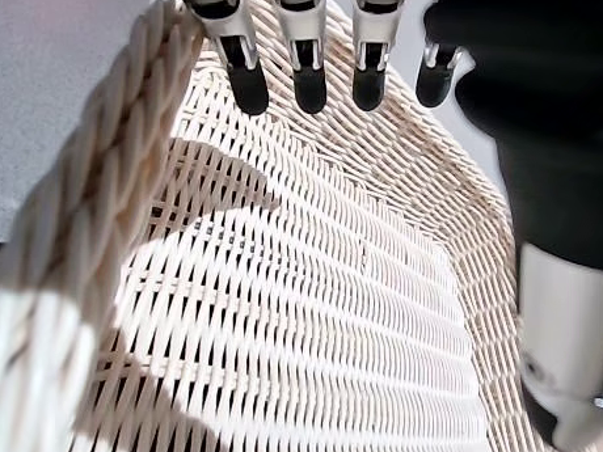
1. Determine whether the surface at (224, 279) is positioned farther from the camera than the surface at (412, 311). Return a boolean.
false
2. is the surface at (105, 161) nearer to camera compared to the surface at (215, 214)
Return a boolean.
true
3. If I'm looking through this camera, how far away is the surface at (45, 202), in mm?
80
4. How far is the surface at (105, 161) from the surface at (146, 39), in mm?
37
